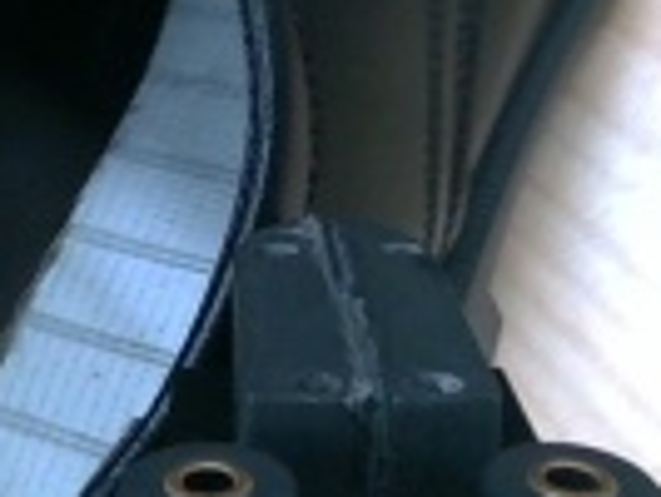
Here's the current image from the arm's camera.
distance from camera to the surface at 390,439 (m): 0.080
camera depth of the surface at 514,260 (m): 0.178
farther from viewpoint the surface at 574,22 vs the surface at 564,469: surface at 574,22
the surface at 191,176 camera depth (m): 0.197
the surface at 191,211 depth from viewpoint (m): 0.194
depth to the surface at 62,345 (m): 0.193
